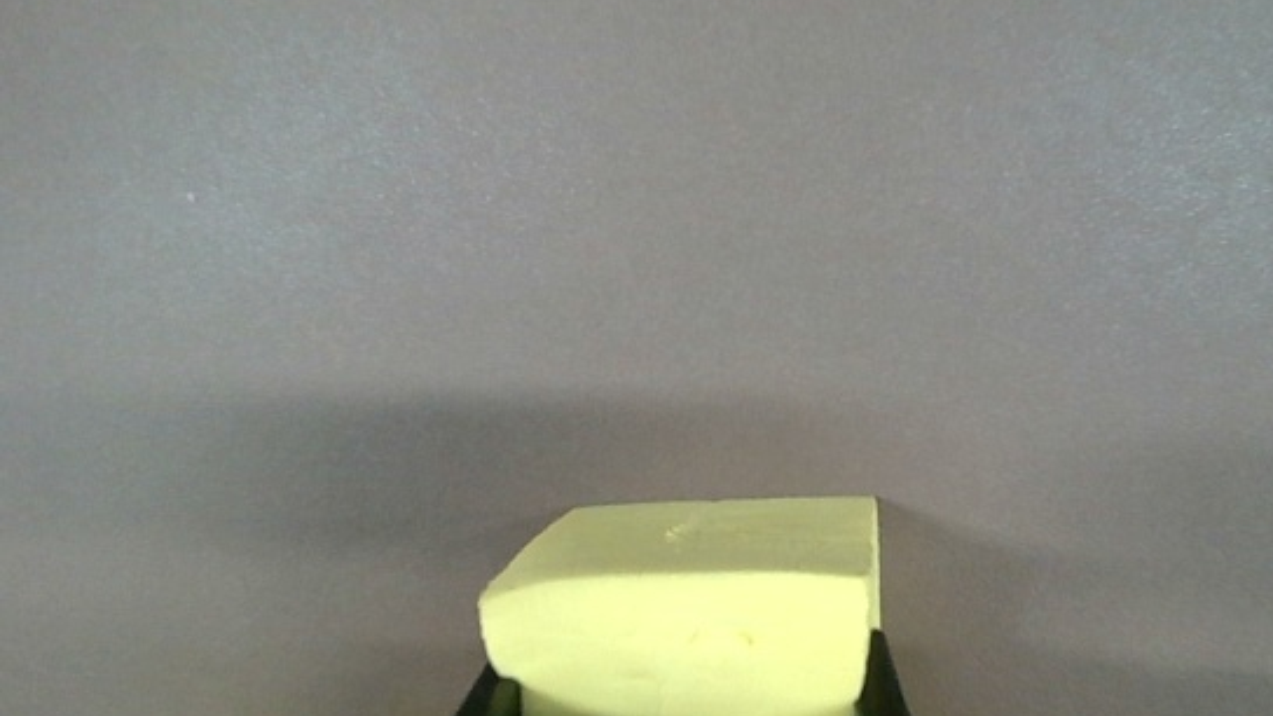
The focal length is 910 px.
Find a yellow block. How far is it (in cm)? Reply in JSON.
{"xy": [684, 642], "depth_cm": 12.8}
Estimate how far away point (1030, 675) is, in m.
0.182
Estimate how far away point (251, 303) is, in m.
0.201
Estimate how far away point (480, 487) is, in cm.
19.5
